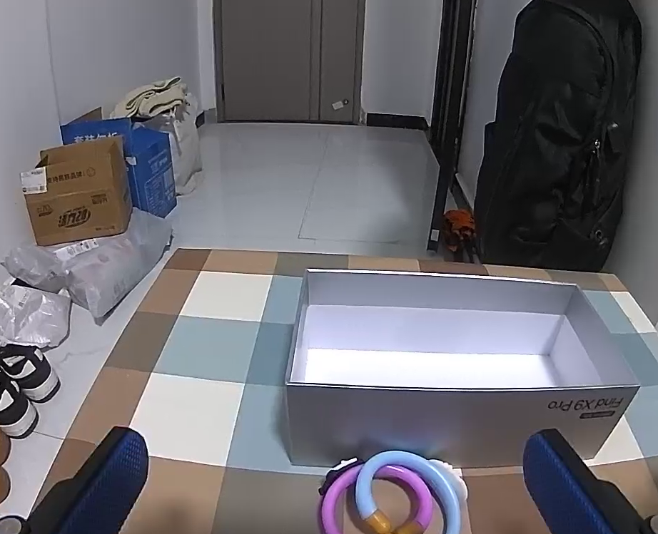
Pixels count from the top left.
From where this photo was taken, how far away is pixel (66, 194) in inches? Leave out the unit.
37.1
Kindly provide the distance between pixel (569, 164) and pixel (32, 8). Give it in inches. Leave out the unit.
51.6
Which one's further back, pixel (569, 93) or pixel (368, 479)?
pixel (569, 93)
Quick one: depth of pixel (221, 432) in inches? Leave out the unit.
9.0
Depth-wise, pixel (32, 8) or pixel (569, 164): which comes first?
pixel (569, 164)
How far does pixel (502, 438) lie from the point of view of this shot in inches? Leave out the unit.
7.7
